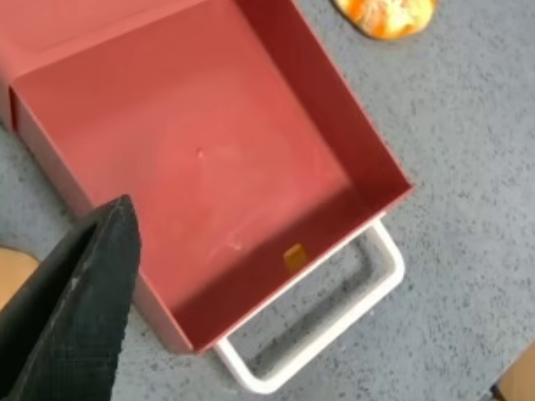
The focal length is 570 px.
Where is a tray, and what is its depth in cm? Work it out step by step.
Position in the image: (164, 83)
Opposite edges: (47, 173), (292, 0)
Size in pixels = sqrt((292 - 47)^2 + (173 - 0)^2) = 300 px
Actual size ≈ 20.2 cm
Depth = focal length * actual size / size in pixels = 570 * 20.2 / 300 = 38.4 cm
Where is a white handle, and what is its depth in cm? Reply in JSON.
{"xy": [265, 384], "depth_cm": 35.1}
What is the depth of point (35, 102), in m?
0.35
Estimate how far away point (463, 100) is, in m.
0.53
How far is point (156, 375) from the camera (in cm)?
35.7
